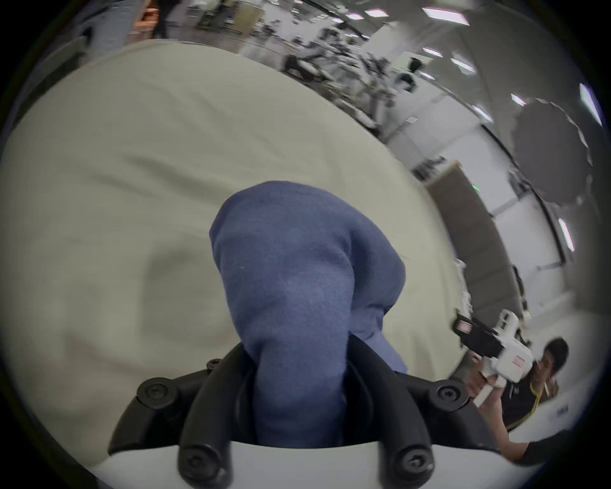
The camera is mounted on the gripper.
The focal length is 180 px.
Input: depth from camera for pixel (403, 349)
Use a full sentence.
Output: Along the camera's viewing axis, pixel (403, 349) is 227mm out.
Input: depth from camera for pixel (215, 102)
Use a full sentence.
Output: Along the camera's viewing axis, pixel (215, 102) is 216mm out.
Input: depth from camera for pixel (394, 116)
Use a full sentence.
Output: Along the camera's viewing axis, pixel (394, 116) is 2783mm out.
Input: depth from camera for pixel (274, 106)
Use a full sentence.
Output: Along the camera's viewing axis, pixel (274, 106) is 316mm out.
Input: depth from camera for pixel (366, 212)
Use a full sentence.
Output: Along the camera's viewing axis, pixel (366, 212) is 316mm out.
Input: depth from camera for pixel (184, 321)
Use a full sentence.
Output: Along the camera's viewing axis, pixel (184, 321) is 104mm out.
